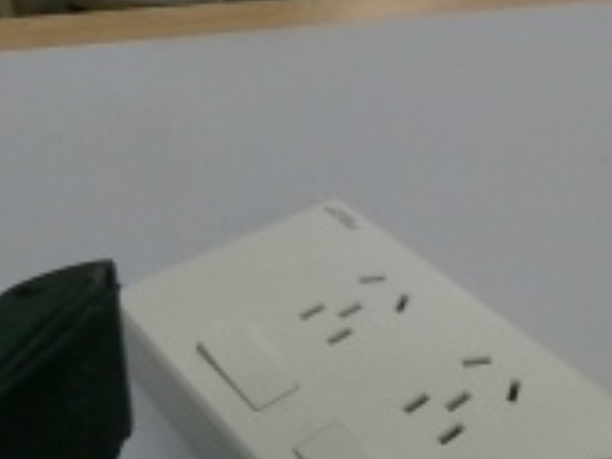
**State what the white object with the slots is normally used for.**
Plugging in electrical devices

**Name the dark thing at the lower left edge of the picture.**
A dark gripper finger

**As seen in the photo, which lies farther from the camera: the spot at pixel column 562, row 129 or the spot at pixel column 315, row 369?**
The spot at pixel column 562, row 129.

**Between the spot at pixel column 315, row 369 and the spot at pixel column 599, row 234, how far is it? (Unit: inches)**
Roughly 5.8 inches.

**In this image, which is closer: the spot at pixel column 559, row 293 or the point seen at column 479, row 446?**
The point seen at column 479, row 446.

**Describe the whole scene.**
A white electrical socket panel with groups of slots and rocker switches lies on a plain pale grey surface. A dark gripper finger shows at the lower left, and a light wood-coloured strip runs along the top of the view. The picture is slightly blurry.

